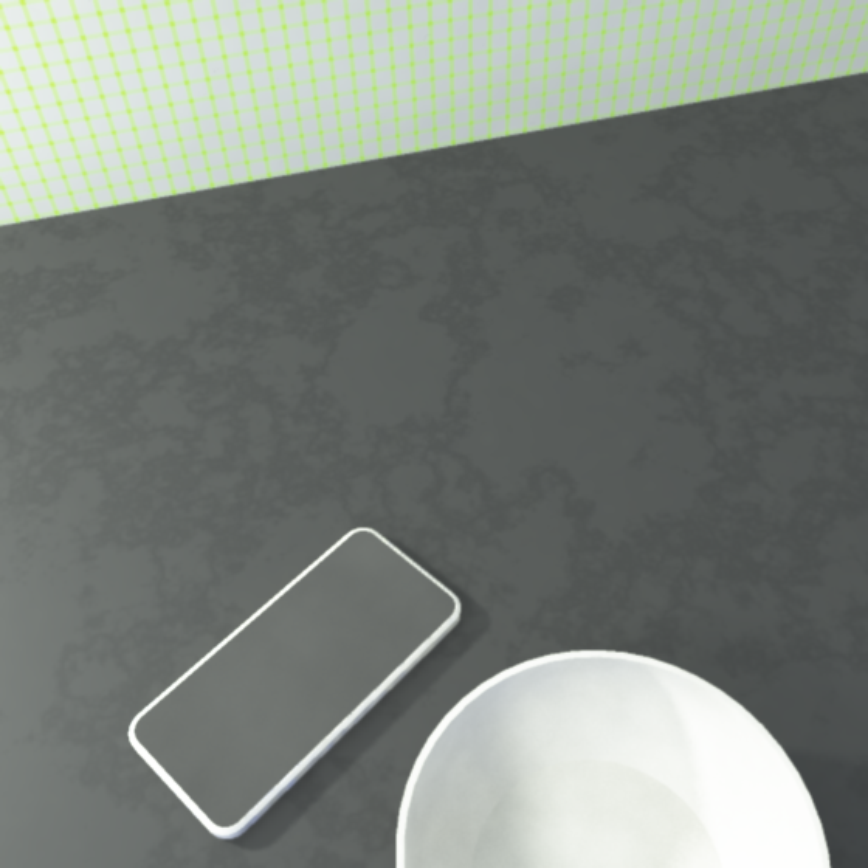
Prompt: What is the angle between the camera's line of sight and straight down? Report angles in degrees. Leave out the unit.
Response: 39

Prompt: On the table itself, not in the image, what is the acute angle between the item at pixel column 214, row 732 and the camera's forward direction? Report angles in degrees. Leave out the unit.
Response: 46

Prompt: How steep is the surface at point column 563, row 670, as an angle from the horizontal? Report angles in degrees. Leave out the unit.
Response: 85

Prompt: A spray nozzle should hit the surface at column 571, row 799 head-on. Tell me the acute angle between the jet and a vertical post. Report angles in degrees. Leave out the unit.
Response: 0

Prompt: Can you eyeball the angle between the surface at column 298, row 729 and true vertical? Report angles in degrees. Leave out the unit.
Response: 90

